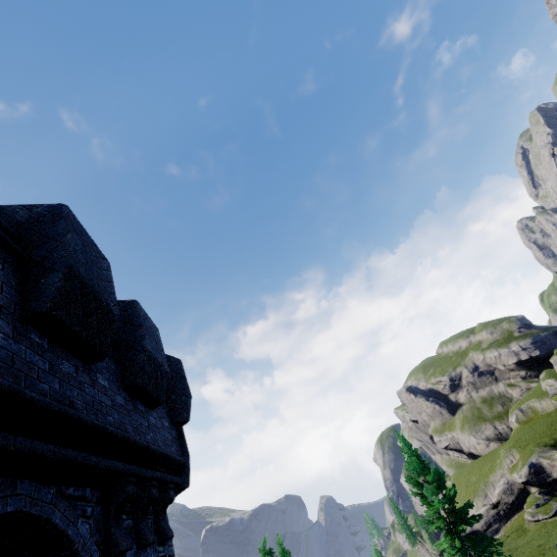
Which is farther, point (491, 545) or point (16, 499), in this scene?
point (491, 545)

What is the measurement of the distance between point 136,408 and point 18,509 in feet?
9.05

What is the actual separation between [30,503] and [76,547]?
903 millimetres

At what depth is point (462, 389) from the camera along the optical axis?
72.7 meters

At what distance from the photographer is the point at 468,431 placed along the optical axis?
6549 centimetres

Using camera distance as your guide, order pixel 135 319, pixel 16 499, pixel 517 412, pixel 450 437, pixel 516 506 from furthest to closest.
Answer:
pixel 450 437, pixel 517 412, pixel 516 506, pixel 135 319, pixel 16 499

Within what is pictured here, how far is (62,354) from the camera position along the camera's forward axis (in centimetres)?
386

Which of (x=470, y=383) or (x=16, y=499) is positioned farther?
(x=470, y=383)

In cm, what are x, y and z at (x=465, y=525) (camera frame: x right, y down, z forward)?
(1537, 2030, 2540)

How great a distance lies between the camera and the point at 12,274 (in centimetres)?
348

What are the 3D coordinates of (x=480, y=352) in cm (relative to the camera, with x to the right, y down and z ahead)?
(4672, 1723, 7181)

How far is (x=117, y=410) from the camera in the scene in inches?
189

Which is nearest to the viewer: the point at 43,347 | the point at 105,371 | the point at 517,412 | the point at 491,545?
the point at 43,347

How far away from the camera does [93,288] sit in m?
4.22

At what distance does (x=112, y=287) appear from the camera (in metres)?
5.03

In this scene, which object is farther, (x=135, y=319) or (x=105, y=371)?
(x=135, y=319)

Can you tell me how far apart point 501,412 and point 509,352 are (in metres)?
12.3

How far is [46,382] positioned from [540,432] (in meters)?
66.0

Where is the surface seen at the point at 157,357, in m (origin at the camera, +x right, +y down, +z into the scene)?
(-2.40, 1.57, 6.26)

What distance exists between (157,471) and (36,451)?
3600 millimetres

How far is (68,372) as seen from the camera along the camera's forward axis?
3.84 metres

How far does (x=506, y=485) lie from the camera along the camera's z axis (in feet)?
155

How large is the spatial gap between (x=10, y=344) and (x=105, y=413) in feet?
6.13
